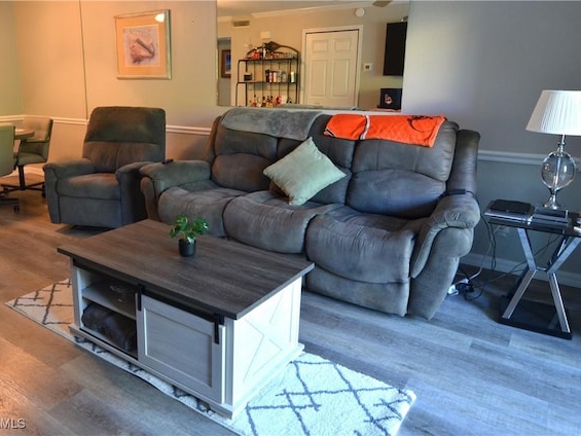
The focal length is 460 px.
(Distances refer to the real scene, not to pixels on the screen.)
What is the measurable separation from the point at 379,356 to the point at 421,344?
253 millimetres

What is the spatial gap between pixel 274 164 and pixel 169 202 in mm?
784

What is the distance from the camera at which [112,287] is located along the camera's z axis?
7.15 ft

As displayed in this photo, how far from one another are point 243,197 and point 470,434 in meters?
1.90

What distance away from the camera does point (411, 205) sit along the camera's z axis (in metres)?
2.88

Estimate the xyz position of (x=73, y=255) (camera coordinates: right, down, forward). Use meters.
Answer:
(-0.99, 0.17, 2.09)

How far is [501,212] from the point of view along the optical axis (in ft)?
8.23

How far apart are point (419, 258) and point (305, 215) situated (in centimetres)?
70

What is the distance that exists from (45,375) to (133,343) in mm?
379

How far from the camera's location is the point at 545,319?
256cm

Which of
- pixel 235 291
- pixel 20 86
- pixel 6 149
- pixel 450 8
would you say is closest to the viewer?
pixel 235 291

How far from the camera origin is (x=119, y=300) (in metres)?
2.14

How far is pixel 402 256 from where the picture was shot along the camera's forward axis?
238cm

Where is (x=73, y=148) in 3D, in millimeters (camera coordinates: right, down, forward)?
(-2640, -844, 5559)

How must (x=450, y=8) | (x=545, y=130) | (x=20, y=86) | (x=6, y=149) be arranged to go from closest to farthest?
(x=545, y=130)
(x=450, y=8)
(x=6, y=149)
(x=20, y=86)

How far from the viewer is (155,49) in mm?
4524

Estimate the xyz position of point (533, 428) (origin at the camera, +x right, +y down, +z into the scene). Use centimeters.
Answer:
(93, 80, 178)

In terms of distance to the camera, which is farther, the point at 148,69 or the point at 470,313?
the point at 148,69

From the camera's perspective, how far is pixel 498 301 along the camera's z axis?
9.26ft

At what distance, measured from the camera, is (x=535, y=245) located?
3160 mm

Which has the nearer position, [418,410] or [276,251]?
[418,410]

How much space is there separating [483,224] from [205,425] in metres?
2.42
